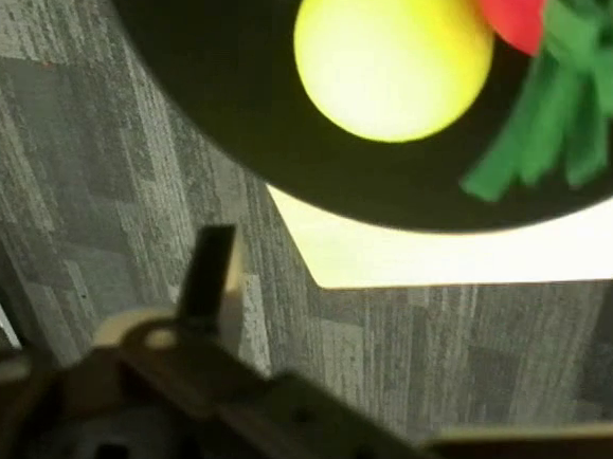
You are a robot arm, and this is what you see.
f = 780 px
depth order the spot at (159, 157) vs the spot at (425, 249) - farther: spot at (159, 157)
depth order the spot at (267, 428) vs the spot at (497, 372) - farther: spot at (497, 372)
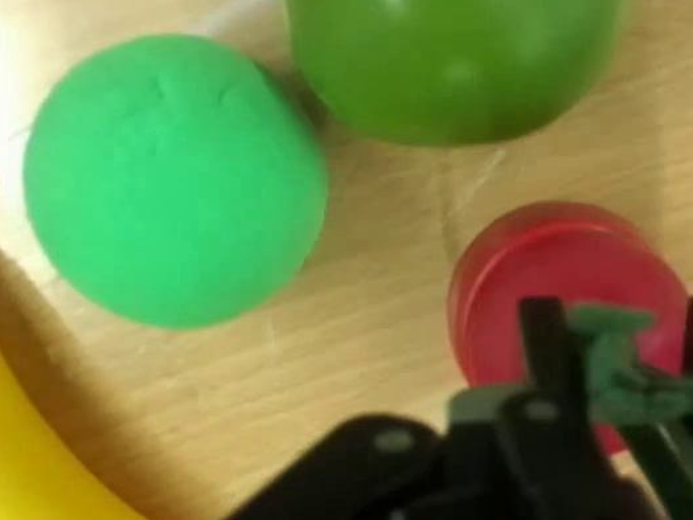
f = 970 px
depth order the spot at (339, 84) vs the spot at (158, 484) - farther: spot at (158, 484)
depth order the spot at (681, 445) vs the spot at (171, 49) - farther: spot at (171, 49)
